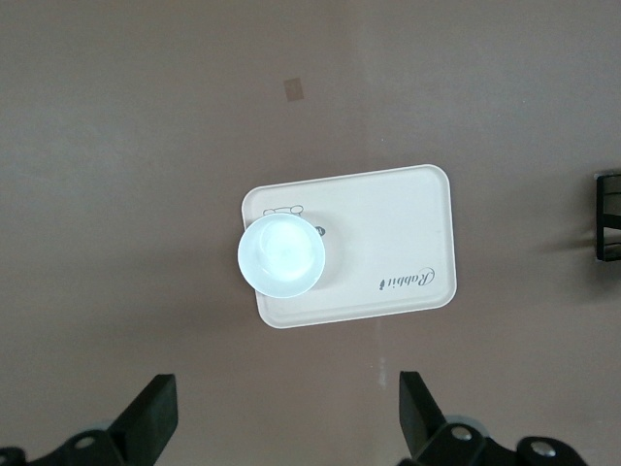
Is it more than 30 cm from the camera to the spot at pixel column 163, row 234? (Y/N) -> Y
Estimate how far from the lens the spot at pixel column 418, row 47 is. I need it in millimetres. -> 524 mm
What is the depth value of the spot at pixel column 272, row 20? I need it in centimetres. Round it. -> 52 cm
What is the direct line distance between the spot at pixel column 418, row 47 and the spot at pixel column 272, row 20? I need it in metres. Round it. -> 0.21 m
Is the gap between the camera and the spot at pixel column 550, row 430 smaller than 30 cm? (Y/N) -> N
